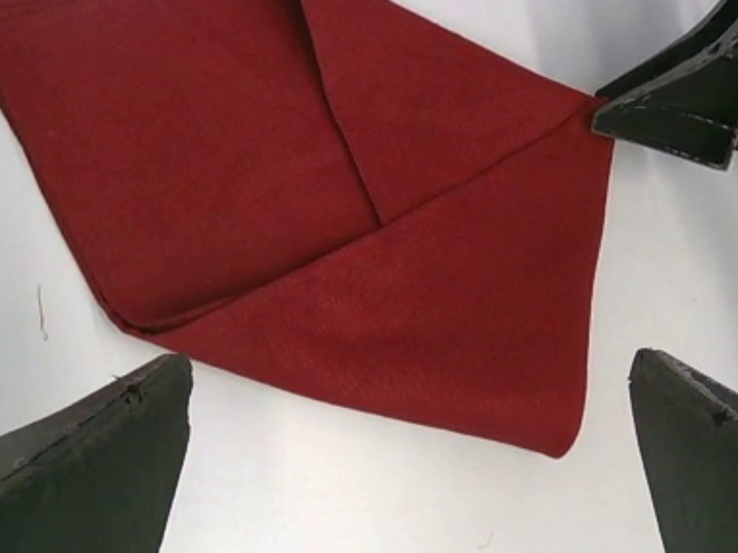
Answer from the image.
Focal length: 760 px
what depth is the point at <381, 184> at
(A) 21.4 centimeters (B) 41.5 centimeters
(B)

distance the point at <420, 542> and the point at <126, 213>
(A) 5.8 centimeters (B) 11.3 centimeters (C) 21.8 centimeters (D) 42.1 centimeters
(C)

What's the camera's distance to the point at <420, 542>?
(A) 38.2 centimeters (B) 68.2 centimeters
(A)

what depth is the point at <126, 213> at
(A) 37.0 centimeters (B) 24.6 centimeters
(A)

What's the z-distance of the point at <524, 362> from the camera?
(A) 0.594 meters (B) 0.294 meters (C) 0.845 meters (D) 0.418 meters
(D)

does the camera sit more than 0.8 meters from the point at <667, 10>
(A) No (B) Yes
(A)

